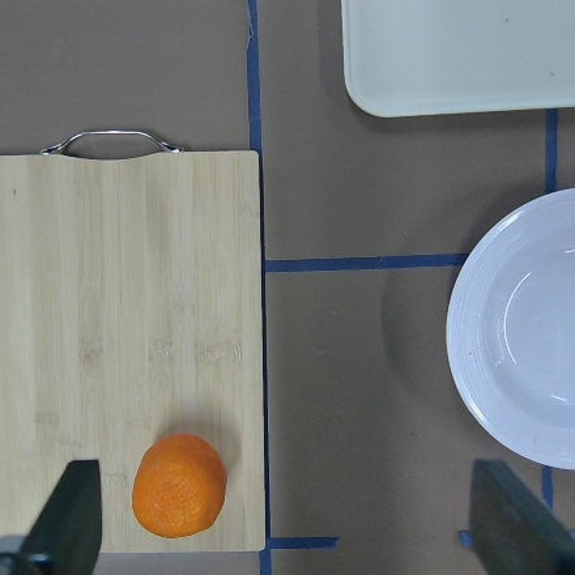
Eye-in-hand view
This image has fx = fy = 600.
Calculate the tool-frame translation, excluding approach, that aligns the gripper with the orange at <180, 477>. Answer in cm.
left by 5.1 centimetres; down by 13.2 centimetres

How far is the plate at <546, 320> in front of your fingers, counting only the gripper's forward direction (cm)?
about 34.1 centimetres

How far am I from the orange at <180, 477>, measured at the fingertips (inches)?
about 12.2 inches

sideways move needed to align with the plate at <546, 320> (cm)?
right by 24.9 centimetres

